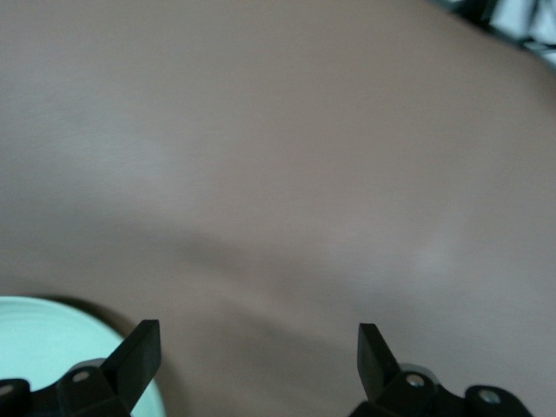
mint plate visible? Answer: yes
How far off is the surface at (447,55) from whoever took this picture? Answer: roughly 283 mm
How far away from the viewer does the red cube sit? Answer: I can't spot any red cube.
Depth of the surface at (441,88) from the viewer? Answer: roughly 282 mm
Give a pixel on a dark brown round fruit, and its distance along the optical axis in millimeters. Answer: I can't spot any dark brown round fruit.
